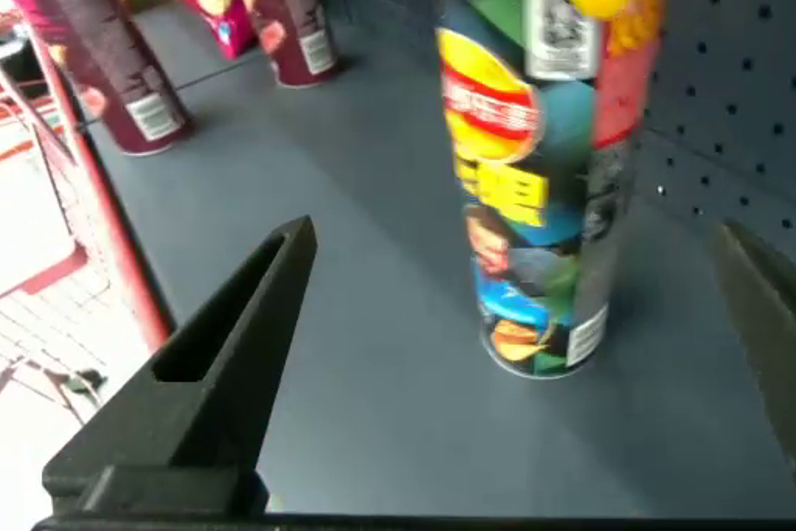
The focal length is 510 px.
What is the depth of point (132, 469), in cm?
6.6
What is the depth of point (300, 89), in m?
0.488
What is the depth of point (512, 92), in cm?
14.4
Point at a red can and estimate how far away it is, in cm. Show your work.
Position in the image: (289, 31)
Edge pixels: (258, 35), (321, 8)
Size in pixels = √((321 - 258)² + (35 - 8)²) = 69 px
Real size ≈ 6.1 cm
Depth = focal length · real size / size in pixels = 510 · 6.1 / 69 = 45.1 cm
